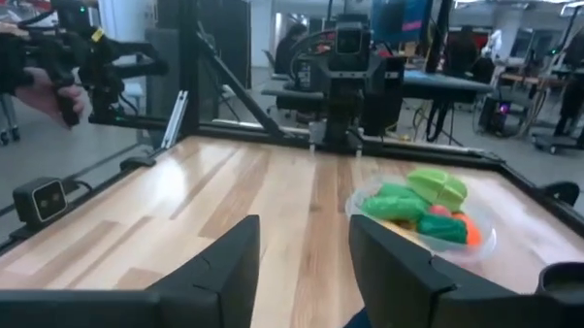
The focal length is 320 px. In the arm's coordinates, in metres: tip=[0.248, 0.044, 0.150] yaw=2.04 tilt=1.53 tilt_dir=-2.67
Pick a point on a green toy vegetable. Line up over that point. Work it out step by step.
Green toy vegetable: pixel (433, 183)
Where the gripper would land: below the image
Offset right in the image: about 0.210 m
Offset up in the image: about 0.293 m
Image right, in the arm's axes = (cos(yaw), sin(yaw)) = (cos(2.04), sin(2.04)) = (-0.452, 0.892)
Image up, in the arm's axes = (-sin(yaw), cos(yaw)) = (-0.892, -0.452)
Move = offset right * image right + offset up * image up = 0.210 * (-0.452, 0.892) + 0.293 * (-0.892, -0.452) = (-0.356, 0.055) m
Goal = tip + move = (0.248, 0.044) + (-0.356, 0.055) = (-0.108, 0.099) m
Distance to move = sqrt((-0.356)^2 + 0.055^2) = 0.360 m
Already lined up (within 0.02 m)? 0.360 >= 0.02, so no
